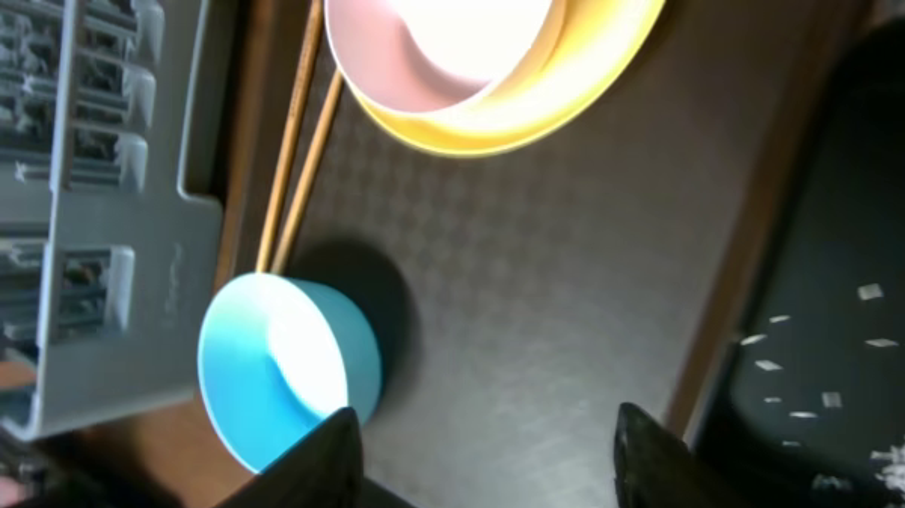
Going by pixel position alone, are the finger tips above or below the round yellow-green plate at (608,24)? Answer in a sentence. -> In the image, the finger tips are below the round yellow-green plate at (608,24).
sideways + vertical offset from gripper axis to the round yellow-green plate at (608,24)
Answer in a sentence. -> Go 0.058 metres right and 0.080 metres up.
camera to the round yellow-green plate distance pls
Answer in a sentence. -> The depth is 0.220 metres.
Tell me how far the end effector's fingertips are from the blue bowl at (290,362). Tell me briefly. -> Around 0.266 metres, I'd say.
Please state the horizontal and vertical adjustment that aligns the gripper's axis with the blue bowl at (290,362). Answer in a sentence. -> The gripper should go 0.127 metres left and 0.122 metres down.
